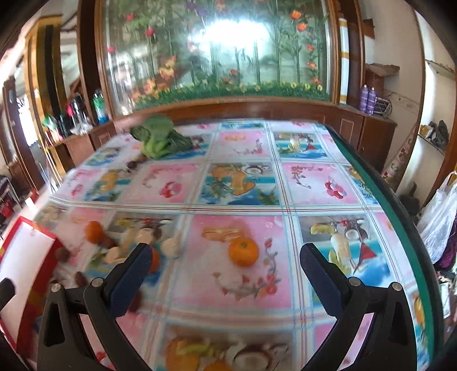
In the real world, how wide is the orange located at 243,249?
30 millimetres.
So how far away from us is the orange located at 243,249 in this picture?
162 millimetres.
